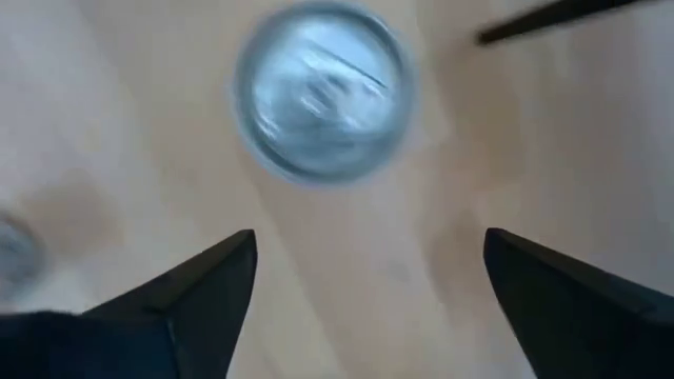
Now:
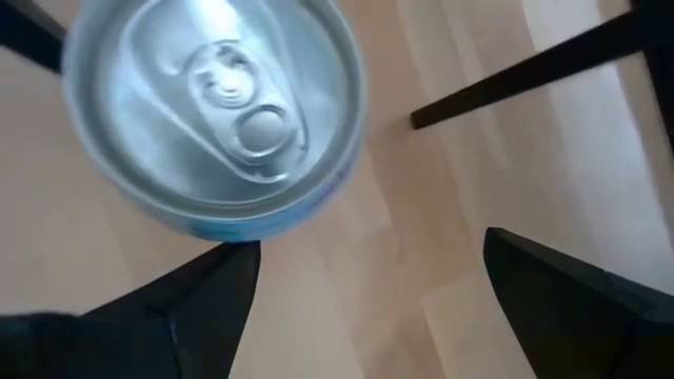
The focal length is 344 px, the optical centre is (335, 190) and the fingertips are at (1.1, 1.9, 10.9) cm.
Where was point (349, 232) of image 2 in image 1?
[412, 144]
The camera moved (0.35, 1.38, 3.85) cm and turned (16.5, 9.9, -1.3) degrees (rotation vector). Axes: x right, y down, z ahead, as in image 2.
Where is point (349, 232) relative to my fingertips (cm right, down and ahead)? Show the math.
Same point in image 1: (412, 144)
Lens distortion: small
Corrected for the turn = (412, 144) rotated by (-16.5, -9.9, 1.3) degrees = (351, 245)
Parallax in y = 245 − 232 = 13 px
Pixels from centre = 245 − 190 = 55 px
Depth = (focal length × move down − pixels from centre × move ahead) / parallax = (344 × 1.38 − 55 × 3.85) / 13 = (474.72 − 211.75) / 13 = 262.97 / 13 = 20.2 cm
Right of the camera = (x − centre x) × depth / focal length = (349 − 335) × 20.2 / 344 = 0.8 cm
Down from the camera = (y − centre y) × depth / focal length = (232 − 190) × 20.2 / 344 = 2.5 cm
Offset = (right, down, depth) − fingertips = (0.8, 2.5, 20.2) − (1.1, 1.9, 10.9) = (-0.3, 0.6, 9.3) cm
Between the fingers? no
